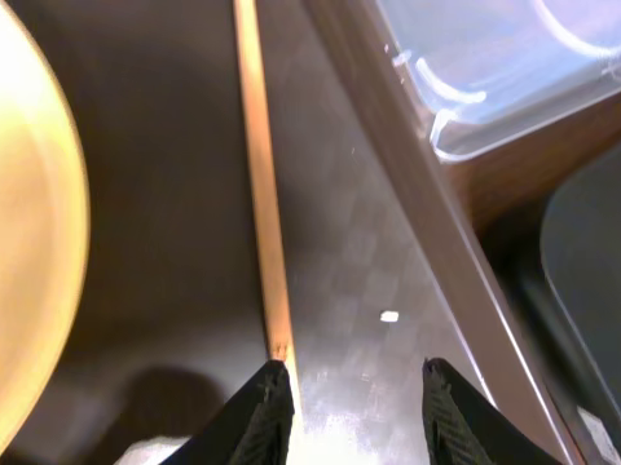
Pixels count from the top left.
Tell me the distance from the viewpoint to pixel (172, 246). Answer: Depth: 13.6 centimeters.
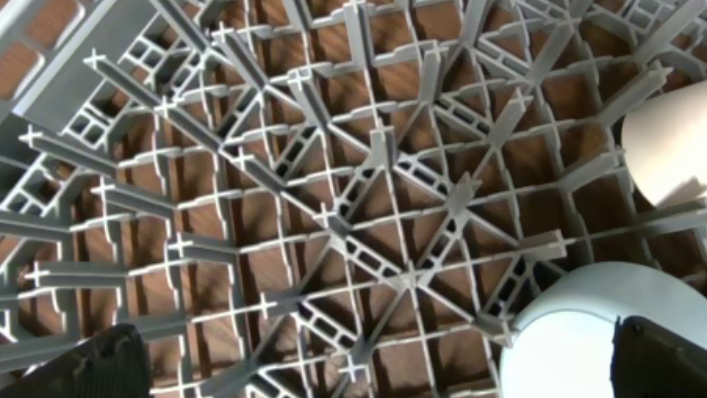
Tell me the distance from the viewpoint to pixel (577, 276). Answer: Depth: 25.7 centimeters.
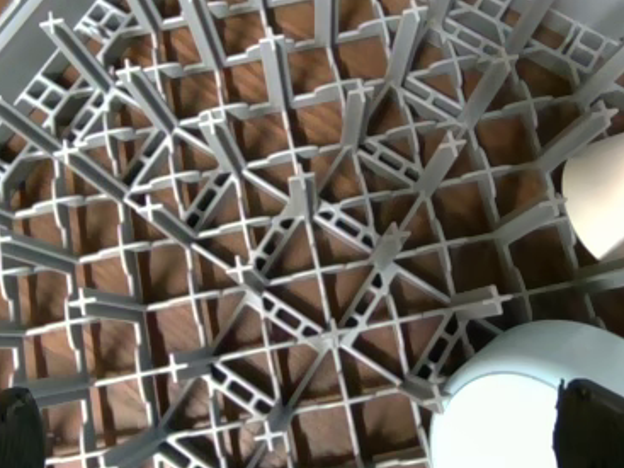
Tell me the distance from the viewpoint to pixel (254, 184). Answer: Depth: 35.2 centimeters.
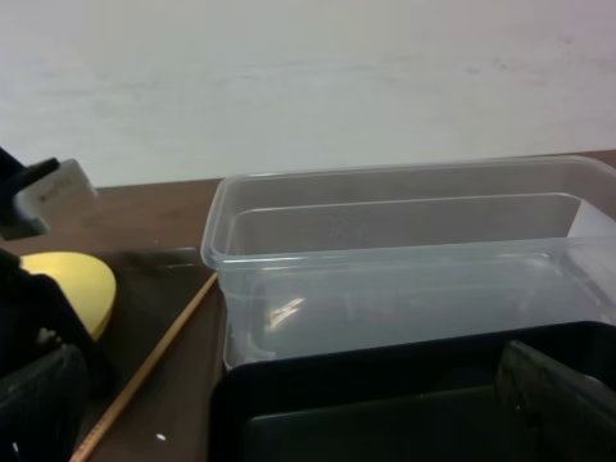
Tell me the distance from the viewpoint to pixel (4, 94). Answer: Depth: 52.1 centimeters.
